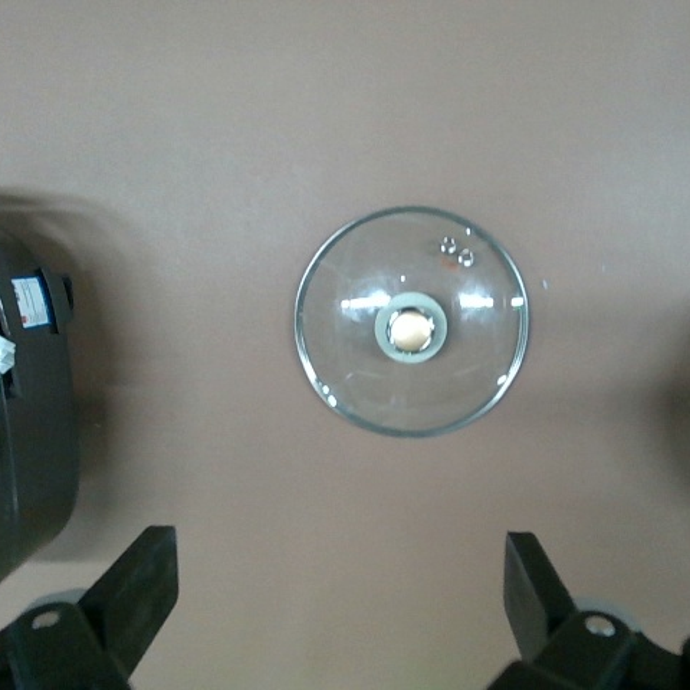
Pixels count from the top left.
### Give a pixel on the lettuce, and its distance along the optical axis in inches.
No lettuce in view, so I can't say.

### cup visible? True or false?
false

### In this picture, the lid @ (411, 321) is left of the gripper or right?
I'm going with right.

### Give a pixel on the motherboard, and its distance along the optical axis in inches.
This photo doesn't show any motherboard.

